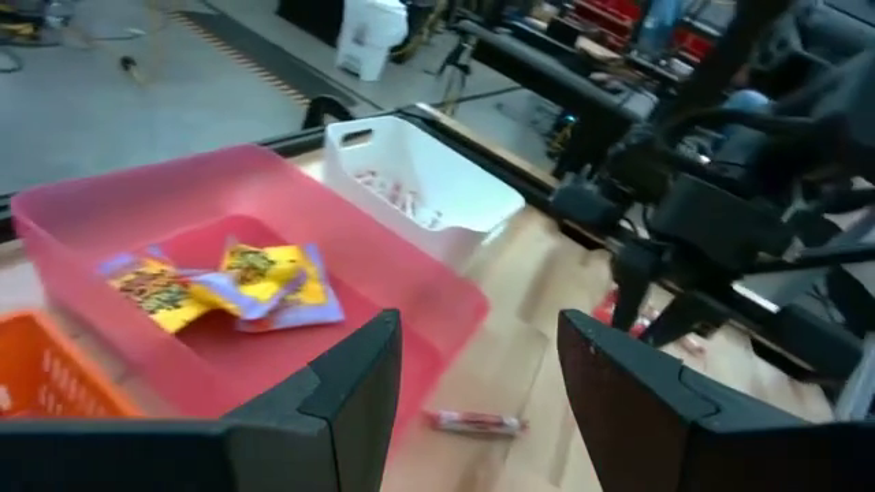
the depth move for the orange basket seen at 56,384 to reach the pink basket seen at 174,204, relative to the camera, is farther
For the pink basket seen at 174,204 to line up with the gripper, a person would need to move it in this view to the right.
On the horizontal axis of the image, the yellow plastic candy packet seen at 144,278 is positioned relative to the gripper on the left.
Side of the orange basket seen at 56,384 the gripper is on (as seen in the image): right
